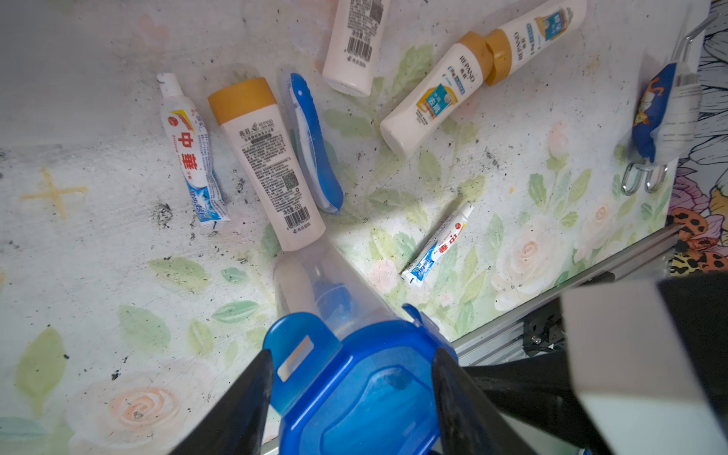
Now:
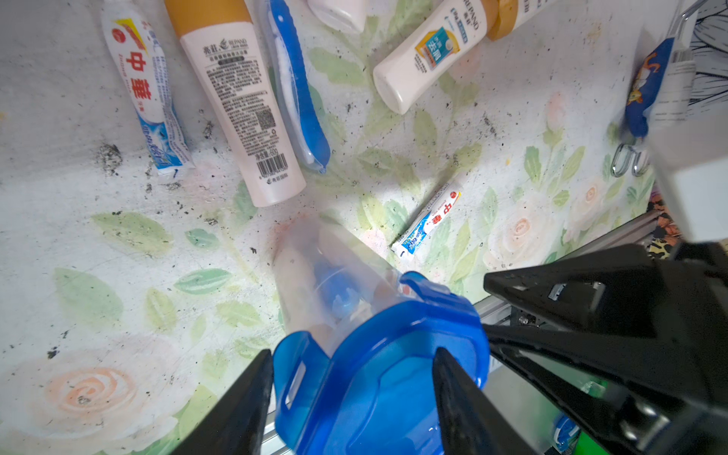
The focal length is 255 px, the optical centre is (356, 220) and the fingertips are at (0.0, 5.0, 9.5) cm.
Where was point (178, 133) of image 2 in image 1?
[217, 192]
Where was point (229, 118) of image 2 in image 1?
[261, 183]
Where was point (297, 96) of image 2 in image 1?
[314, 154]
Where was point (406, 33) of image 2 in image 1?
[409, 88]
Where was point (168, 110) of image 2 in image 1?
[210, 175]
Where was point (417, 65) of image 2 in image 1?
[419, 119]
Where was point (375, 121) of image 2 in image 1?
[383, 165]
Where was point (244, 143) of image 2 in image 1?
[273, 202]
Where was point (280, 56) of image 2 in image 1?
[300, 122]
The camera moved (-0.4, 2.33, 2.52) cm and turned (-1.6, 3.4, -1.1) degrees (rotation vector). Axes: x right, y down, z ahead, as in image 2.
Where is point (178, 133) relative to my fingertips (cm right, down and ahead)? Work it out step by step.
Match in image 1: (217, 192)
Lens distortion: small, but non-square pixels can throw off triangulation
Depth ≈ 15.7 cm
Right of the camera ≈ -10.9 cm
Down from the camera ≈ -5.0 cm
From the fingertips = (right, down, depth) - fingertips = (-10.9, -5.0, 15.7) - (0.0, 5.0, 9.5) = (-10.9, -10.0, 6.2) cm
Would closing now pinch that exact spot? no
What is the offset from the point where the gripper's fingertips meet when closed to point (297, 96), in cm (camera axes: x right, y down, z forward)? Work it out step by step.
Match in image 1: (314, 154)
Lens distortion: small, but non-square pixels can throw off triangulation
Depth ≈ 17.5 cm
Right of the camera ≈ -4.0 cm
Down from the camera ≈ -7.9 cm
From the fingertips = (right, down, depth) - fingertips = (-4.0, -7.9, 17.5) - (0.0, 5.0, 9.5) = (-4.0, -12.9, 8.0) cm
Would closing now pinch that exact spot? no
